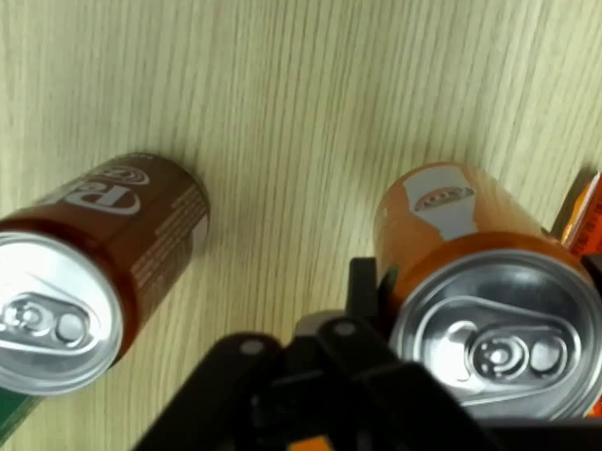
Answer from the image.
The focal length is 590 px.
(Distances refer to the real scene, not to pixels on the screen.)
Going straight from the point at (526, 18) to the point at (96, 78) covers 18.5 cm.
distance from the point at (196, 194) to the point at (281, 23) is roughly 8.1 cm
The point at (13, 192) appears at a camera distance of 29.0 cm.
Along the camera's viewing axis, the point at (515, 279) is 12.9 cm out.
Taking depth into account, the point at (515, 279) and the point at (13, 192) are 24.2 cm apart.
